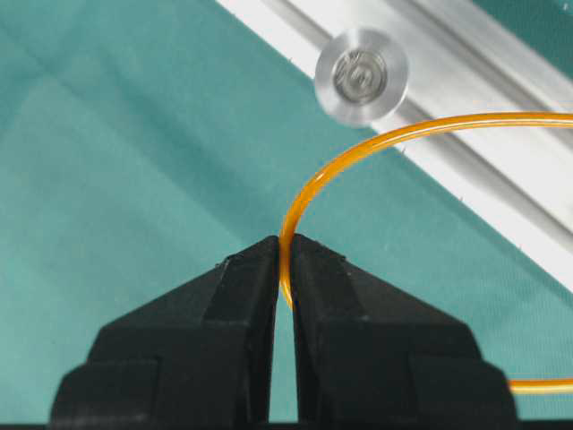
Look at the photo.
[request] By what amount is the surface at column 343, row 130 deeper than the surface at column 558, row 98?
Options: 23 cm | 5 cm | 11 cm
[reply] 5 cm
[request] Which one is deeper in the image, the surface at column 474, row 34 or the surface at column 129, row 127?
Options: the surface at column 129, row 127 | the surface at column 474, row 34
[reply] the surface at column 129, row 127
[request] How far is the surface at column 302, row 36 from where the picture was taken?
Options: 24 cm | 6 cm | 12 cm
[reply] 24 cm
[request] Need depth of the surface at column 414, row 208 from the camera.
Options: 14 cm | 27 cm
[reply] 27 cm
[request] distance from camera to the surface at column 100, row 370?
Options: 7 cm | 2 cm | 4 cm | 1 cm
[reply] 7 cm
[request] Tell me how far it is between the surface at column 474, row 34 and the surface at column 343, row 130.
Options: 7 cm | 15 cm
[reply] 7 cm
